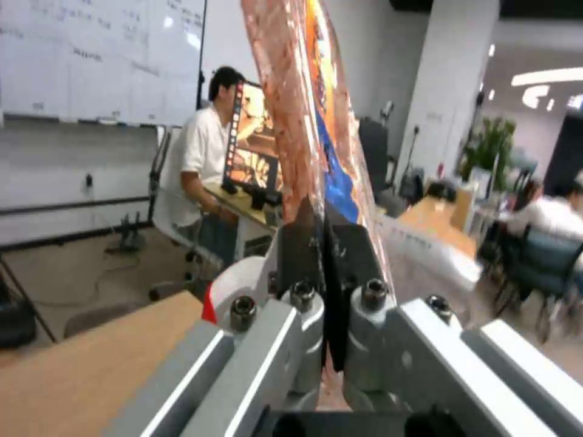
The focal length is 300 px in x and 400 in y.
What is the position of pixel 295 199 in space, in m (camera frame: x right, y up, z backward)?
(0.002, 0.007, -0.140)

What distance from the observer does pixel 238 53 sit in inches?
130.97

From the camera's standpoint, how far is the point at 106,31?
2266 millimetres

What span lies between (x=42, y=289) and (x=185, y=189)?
1.195 m

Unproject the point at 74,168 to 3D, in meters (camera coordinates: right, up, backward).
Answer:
(-1.778, 0.317, -2.405)

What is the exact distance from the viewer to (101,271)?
7.500ft

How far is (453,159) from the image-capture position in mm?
4845

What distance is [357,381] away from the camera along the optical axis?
0.100m

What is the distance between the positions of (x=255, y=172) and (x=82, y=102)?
1693 millimetres

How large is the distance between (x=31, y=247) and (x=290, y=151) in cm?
297.3

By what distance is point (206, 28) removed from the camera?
117.14 inches

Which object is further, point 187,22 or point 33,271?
point 187,22

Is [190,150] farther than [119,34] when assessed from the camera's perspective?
No

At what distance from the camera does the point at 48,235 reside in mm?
2374

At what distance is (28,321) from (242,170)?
1.380 metres

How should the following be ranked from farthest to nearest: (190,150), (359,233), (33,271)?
(33,271) > (190,150) > (359,233)

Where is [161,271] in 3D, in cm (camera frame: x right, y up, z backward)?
(-109.3, -32.4, -249.5)

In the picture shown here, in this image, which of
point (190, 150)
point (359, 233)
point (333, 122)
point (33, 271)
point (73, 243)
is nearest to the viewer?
point (359, 233)

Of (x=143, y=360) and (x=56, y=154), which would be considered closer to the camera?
(x=143, y=360)

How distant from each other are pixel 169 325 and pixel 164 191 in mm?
1308

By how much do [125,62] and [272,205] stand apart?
1.818 metres

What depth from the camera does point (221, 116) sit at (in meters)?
1.881

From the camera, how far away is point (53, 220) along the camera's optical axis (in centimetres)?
238.0
